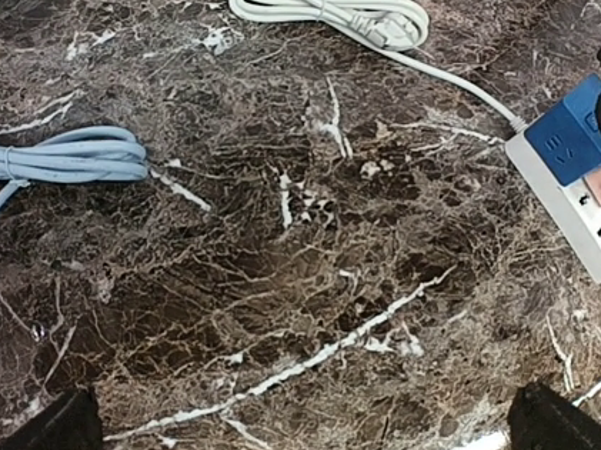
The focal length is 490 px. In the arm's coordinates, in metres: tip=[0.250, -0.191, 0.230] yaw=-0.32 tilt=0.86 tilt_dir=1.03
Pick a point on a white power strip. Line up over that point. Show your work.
White power strip: at (596, 230)
Going straight down, the gripper lands at: (227, 383)
Gap right in the picture ≈ 0.296 m
Gap up in the picture ≈ 0.100 m
Picture right, in the arm's axes = (cos(yaw), sin(yaw)) = (cos(-0.32), sin(-0.32)) = (0.949, -0.315)
Picture up, in the arm's axes = (-sin(yaw), cos(yaw)) = (0.315, 0.949)
Move = gap right * picture right + gap up * picture up = 0.296 * (0.949, -0.315) + 0.100 * (0.315, 0.949) = (0.312, 0.002) m
New position = tip + move = (0.250, -0.191) + (0.312, 0.002) = (0.562, -0.189) m
Length of the move = sqrt(0.312^2 + 0.002^2) = 0.312 m
Lined up before moving (within 0.02 m)? 0.312 >= 0.02, so no
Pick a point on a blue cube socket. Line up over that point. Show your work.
Blue cube socket: at (564, 137)
Going straight down, the gripper lands at: (227, 383)
Gap right in the picture ≈ 0.242 m
Gap up in the picture ≈ 0.163 m
Picture right, in the arm's axes = (cos(yaw), sin(yaw)) = (cos(-0.32), sin(-0.32)) = (0.949, -0.315)
Picture up, in the arm's axes = (-sin(yaw), cos(yaw)) = (0.315, 0.949)
Move = gap right * picture right + gap up * picture up = 0.242 * (0.949, -0.315) + 0.163 * (0.315, 0.949) = (0.281, 0.078) m
New position = tip + move = (0.250, -0.191) + (0.281, 0.078) = (0.531, -0.113) m
Length of the move = sqrt(0.281^2 + 0.078^2) = 0.292 m
Lined up before moving (within 0.02 m)? 0.292 >= 0.02, so no
